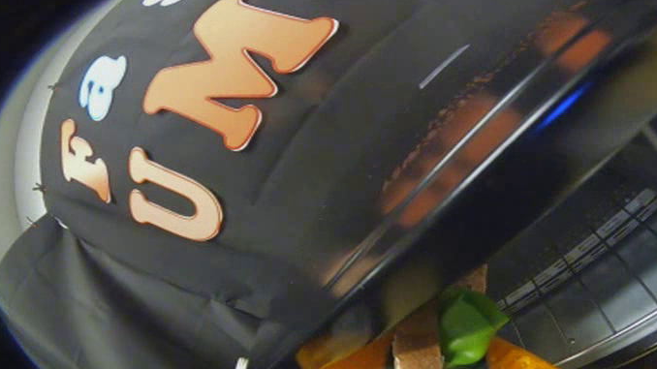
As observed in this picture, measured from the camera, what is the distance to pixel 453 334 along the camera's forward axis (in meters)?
0.091

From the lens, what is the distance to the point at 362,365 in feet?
0.315

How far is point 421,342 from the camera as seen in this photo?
0.091 meters

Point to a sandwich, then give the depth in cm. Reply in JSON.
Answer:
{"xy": [437, 359], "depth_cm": 8.5}

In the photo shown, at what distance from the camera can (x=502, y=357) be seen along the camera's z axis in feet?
0.271

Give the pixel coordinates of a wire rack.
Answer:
(630, 253)
